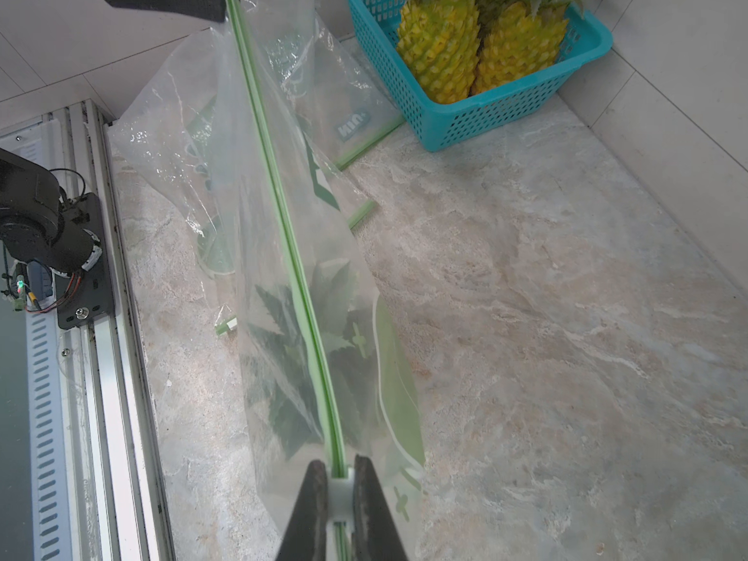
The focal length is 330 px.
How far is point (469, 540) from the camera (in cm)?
33.2
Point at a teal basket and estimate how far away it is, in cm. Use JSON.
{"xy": [443, 125], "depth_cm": 43.7}
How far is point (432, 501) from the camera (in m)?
0.346
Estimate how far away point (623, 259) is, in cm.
42.8
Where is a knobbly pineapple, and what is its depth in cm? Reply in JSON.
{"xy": [524, 38], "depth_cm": 40.9}
